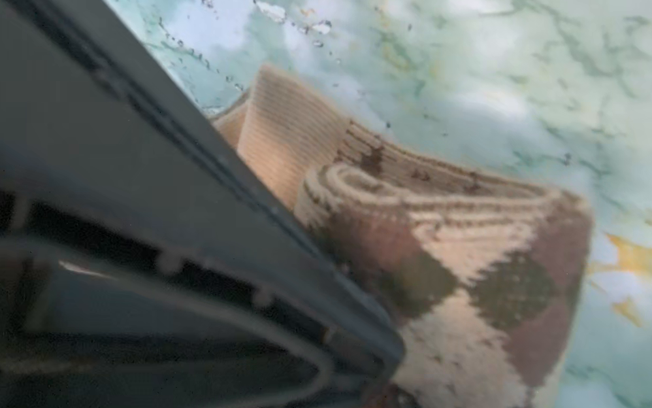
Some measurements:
(1) Depth estimate for point (607, 270), please.
A) 0.9 inches
B) 8.4 inches
C) 1.9 inches
D) 4.0 inches
Solution: D
(2) What's the range from the camera to point (622, 342)?
A) 2.8 inches
B) 1.9 inches
C) 4.0 inches
D) 1.3 inches
Solution: C
(3) how far is it point (445, 23) to point (607, 270)
A) 2.5 inches
B) 4.7 inches
C) 8.9 inches
Solution: A
(4) Determine the distance from point (185, 76) to point (626, 128).
A) 7.5 inches
B) 2.7 inches
C) 4.6 inches
Solution: C
(5) distance from camera to point (185, 76)?
A) 8.9 inches
B) 14.8 inches
C) 5.3 inches
D) 24.8 inches
Solution: C
(6) 7.6 inches: is point (445, 23) farther than that from the camera?
A) No
B) Yes
Solution: A
